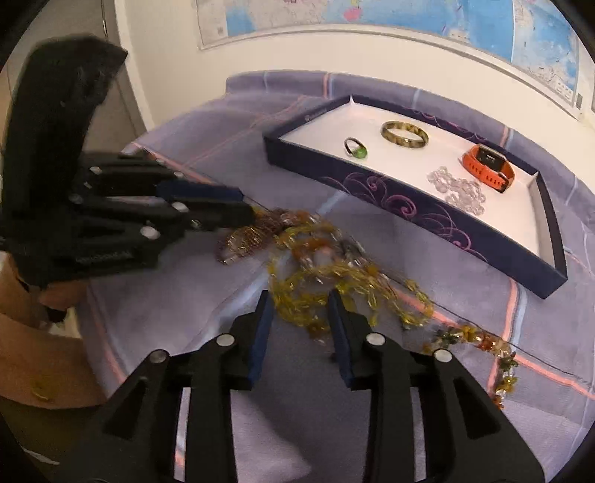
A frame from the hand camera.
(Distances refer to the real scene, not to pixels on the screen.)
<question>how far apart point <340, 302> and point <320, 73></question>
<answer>They're about 44.7 cm apart.</answer>
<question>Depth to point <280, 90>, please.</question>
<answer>It's roughly 43.3 cm from the lens.</answer>
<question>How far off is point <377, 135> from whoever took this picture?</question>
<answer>24.9 cm or so.</answer>
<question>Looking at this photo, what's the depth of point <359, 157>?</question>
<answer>It's roughly 21.3 cm from the lens.</answer>
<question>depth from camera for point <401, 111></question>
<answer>25.9 cm from the camera.</answer>
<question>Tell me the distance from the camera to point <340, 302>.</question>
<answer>Around 10.2 cm.</answer>
